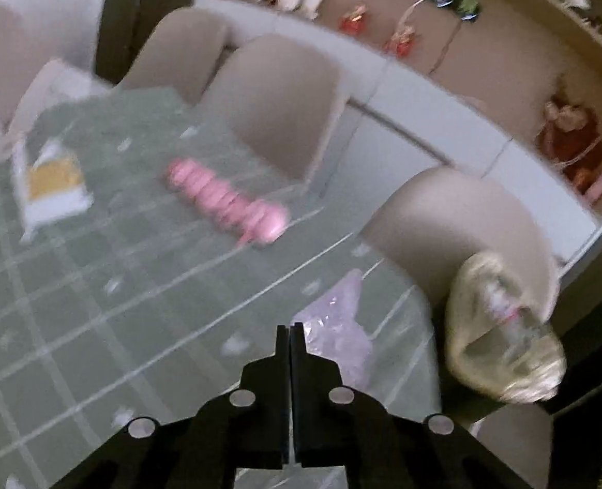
Query: In terms of depth, which comes first from the camera: pixel x=255, y=408 or pixel x=192, y=377?
Result: pixel x=255, y=408
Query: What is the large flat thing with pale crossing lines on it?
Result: It is a table covered with a grey-green checked tablecloth.
Query: What depth would a depth sensor at the camera report for the green checked table at x=30, y=343?
Result: It's roughly 15.4 cm from the lens.
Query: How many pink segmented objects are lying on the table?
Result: There is one pink segmented object on the table.
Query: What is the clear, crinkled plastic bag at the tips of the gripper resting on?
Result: The plastic bag is resting on the checked tablecloth.
Query: Length of the straight line joining pixel x=417, y=5 and the green checked table at x=30, y=343?
Result: That's roughly 134.9 cm.
